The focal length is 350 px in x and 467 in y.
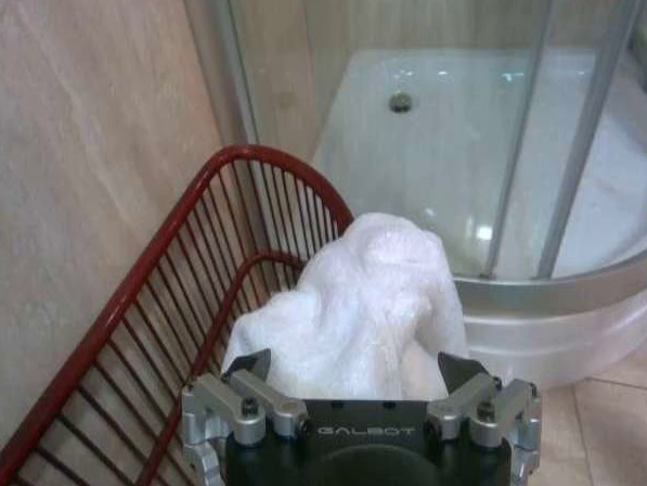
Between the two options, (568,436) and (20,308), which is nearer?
(20,308)

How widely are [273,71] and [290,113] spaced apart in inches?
1.97

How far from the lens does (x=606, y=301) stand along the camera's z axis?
22.43 inches

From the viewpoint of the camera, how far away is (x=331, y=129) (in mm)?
508

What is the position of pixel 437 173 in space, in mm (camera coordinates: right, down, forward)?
(162, -75, 494)

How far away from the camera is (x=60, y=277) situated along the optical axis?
324 millimetres

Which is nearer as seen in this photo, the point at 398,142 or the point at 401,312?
the point at 401,312

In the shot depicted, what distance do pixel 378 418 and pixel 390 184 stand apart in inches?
16.49

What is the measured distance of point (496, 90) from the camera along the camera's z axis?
41.4cm

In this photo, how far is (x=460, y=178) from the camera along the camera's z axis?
489 millimetres

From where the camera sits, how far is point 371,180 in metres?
0.53

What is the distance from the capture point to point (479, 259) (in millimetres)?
555

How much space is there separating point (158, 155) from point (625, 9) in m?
0.52

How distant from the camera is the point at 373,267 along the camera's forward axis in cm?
20.9

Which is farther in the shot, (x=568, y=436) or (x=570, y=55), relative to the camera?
(x=568, y=436)

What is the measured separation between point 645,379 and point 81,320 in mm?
900

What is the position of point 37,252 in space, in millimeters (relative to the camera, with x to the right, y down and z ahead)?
(-239, 6, 304)
